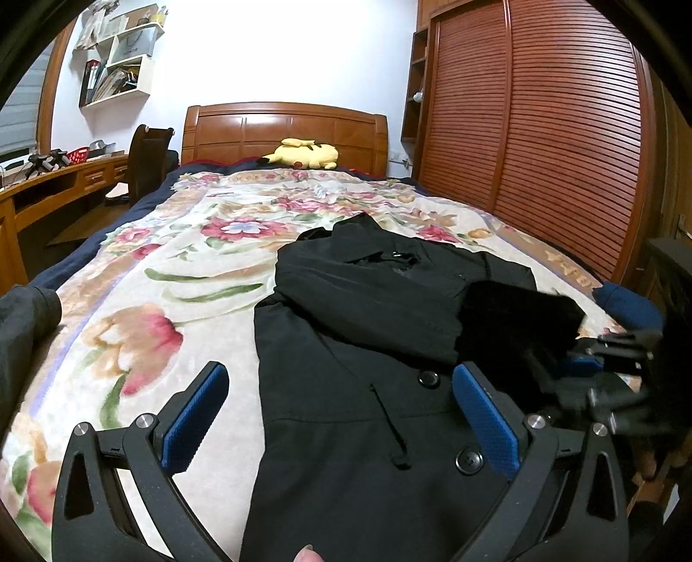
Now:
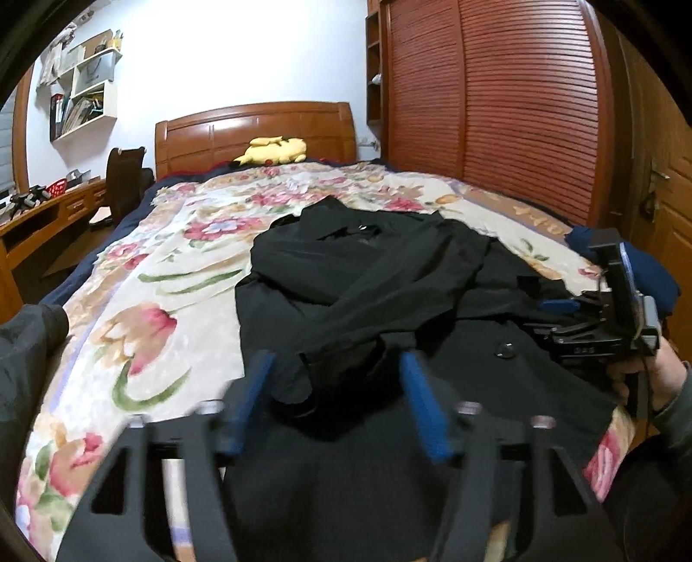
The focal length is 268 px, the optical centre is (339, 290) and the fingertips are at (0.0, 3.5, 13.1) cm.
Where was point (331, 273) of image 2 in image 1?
[366, 306]
